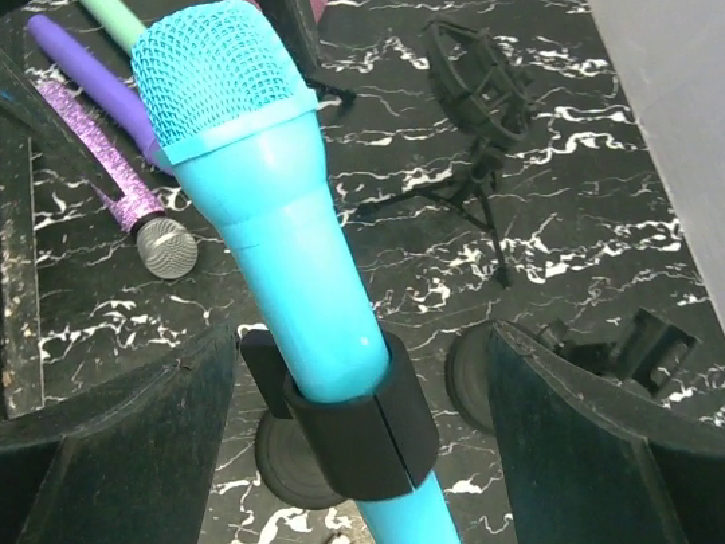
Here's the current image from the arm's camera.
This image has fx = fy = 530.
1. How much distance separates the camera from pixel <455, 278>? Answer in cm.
About 56.0 cm.
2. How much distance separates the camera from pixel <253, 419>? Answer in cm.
About 48.6 cm.
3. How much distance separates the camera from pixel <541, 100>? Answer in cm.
About 65.0 cm.
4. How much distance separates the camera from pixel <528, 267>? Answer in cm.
About 57.7 cm.
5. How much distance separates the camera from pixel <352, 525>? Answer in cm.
About 47.3 cm.
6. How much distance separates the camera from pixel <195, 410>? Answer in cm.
About 11.4 cm.
